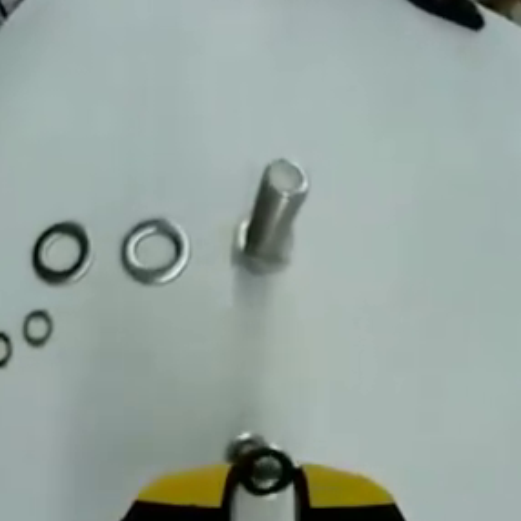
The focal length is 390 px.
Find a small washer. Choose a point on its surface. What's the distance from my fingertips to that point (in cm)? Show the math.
Where the fingertips would meet: at (263, 476), depth ≈ 12.5 cm
Small washer: at (161, 226), depth ≈ 20.0 cm
Forward = object depth - fingertip depth = 20.0 - 12.5 = 7.5 cm
Right of the fingertips ≈ -5.2 cm
Down from the fingertips ≈ -10.0 cm
Total distance = √(forward² + right² + down²) = √(7.5² + (-5.2)² + (-10.0)²) = 13.5 cm
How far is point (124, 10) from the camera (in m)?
0.26
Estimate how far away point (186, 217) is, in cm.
20.4
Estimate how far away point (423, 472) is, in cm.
18.1
